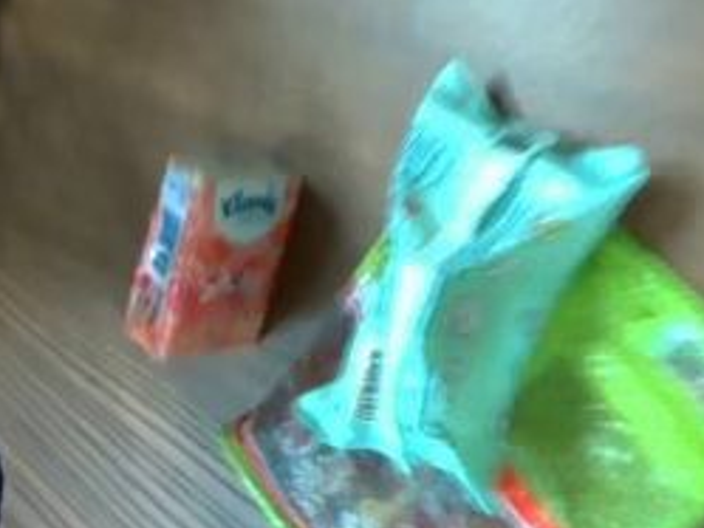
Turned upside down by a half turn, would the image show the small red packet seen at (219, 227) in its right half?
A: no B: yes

B

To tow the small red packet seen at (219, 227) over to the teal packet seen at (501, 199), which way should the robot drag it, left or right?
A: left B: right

B

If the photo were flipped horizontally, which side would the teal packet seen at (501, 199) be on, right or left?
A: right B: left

B

